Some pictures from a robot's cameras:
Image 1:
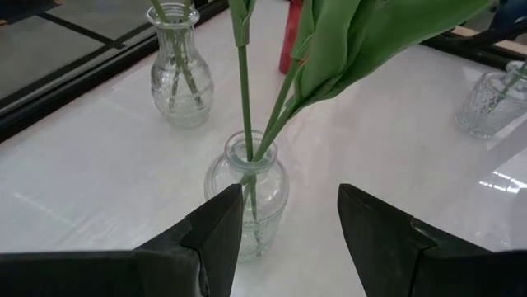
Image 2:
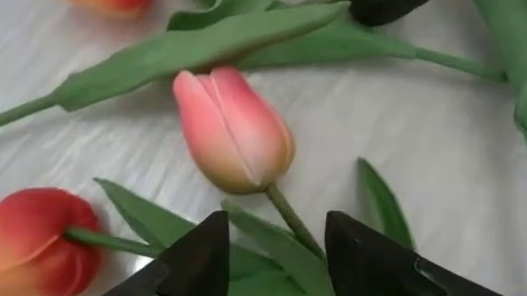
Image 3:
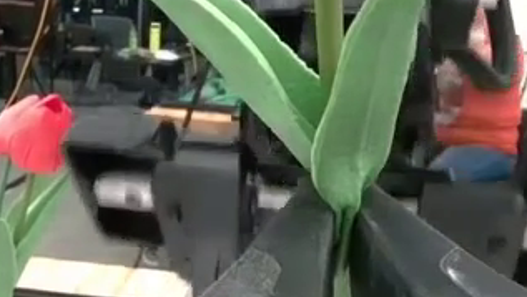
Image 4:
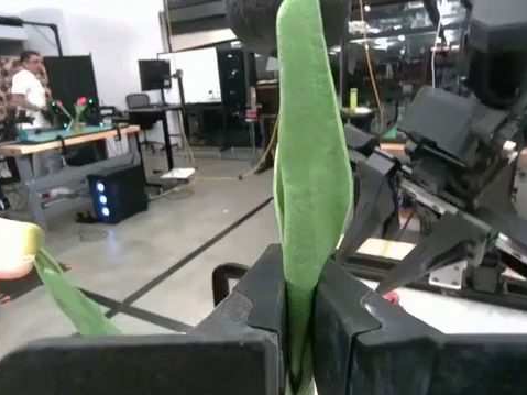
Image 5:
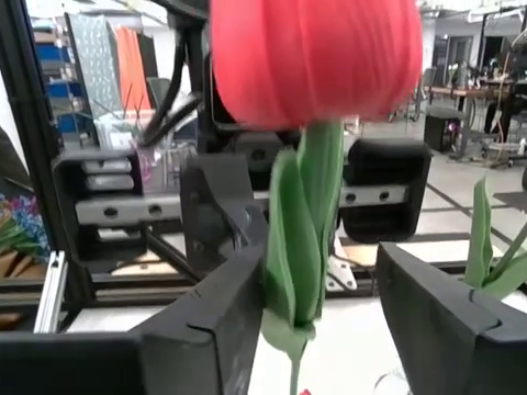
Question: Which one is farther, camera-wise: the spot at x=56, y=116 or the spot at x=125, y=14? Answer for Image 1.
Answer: The spot at x=125, y=14

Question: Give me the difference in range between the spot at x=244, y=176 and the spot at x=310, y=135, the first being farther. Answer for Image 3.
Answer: Around 2.8 inches

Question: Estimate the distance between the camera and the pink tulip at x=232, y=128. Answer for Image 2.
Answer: Around 4.4 inches

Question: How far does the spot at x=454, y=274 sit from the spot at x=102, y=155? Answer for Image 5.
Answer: Around 25.0 inches

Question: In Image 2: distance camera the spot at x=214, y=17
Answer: Around 5.4 inches

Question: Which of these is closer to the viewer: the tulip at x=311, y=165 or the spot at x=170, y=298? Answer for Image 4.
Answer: The tulip at x=311, y=165

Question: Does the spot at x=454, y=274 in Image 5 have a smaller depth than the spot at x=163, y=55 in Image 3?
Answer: Yes

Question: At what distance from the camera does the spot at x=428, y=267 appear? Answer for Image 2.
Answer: Around 2.8 inches

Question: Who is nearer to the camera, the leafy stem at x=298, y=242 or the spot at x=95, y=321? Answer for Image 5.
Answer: The leafy stem at x=298, y=242

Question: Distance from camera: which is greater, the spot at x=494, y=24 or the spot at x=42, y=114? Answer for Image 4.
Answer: The spot at x=42, y=114

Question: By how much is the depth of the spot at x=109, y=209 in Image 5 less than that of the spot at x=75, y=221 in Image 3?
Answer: 112.8 inches

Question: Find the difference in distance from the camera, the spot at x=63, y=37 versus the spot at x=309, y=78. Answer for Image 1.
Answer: Around 70.3 inches

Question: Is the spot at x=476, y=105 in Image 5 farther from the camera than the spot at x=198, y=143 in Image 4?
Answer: No

